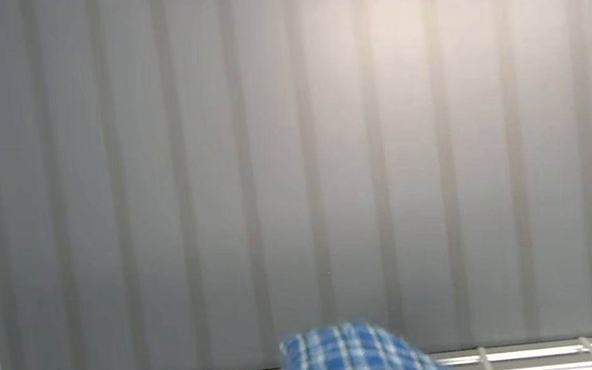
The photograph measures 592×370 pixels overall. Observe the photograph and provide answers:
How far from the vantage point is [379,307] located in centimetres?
37.1

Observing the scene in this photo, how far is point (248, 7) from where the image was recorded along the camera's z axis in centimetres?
34.3

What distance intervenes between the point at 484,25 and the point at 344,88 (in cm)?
12.3

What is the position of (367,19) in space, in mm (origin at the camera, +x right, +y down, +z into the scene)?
(59, -126, 326)

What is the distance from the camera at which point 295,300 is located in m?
0.384

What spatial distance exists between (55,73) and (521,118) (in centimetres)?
39.3

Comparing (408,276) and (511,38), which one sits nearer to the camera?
(511,38)

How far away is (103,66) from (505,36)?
33.5cm

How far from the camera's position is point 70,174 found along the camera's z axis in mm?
400

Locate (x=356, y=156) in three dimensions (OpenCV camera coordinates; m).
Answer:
(0.052, -0.024, 0.349)

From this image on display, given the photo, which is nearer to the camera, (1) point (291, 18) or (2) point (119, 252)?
(1) point (291, 18)

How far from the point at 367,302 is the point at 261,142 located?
0.155 m

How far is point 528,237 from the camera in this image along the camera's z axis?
13.18 inches

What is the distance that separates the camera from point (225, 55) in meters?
0.354

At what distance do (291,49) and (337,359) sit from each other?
288mm

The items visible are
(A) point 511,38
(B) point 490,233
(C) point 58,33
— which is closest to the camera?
(A) point 511,38

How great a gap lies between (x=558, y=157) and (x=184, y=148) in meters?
0.311

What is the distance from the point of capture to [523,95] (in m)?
0.313

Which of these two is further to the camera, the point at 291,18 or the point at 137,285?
the point at 137,285

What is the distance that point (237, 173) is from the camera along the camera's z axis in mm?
372

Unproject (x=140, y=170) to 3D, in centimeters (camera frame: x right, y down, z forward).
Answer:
(-12.9, -1.5, 38.7)

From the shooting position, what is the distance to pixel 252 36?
0.347 m

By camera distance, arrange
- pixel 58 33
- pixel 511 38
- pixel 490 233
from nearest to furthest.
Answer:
pixel 511 38, pixel 490 233, pixel 58 33
